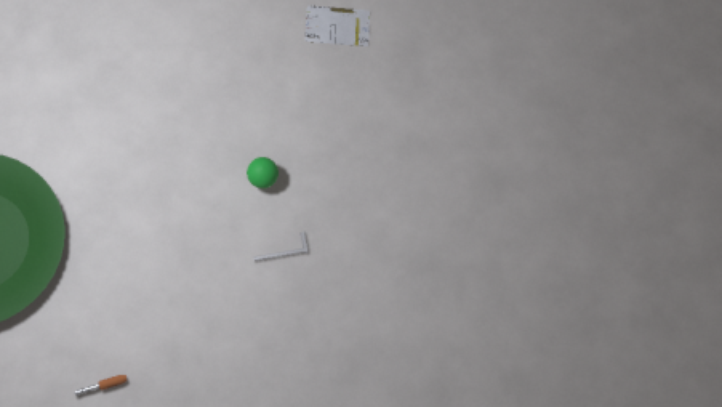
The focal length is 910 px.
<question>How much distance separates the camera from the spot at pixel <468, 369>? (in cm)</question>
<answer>112.0 cm</answer>
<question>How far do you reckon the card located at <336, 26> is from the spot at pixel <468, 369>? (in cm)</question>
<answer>48.1 cm</answer>
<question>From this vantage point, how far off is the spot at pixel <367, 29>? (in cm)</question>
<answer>123.0 cm</answer>
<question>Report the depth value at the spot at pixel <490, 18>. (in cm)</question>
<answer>125.6 cm</answer>
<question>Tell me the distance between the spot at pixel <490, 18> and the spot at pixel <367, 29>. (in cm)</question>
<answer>17.2 cm</answer>
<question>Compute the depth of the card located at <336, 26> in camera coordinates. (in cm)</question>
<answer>122.6 cm</answer>
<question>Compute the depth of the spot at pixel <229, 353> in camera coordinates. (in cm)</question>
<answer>109.2 cm</answer>
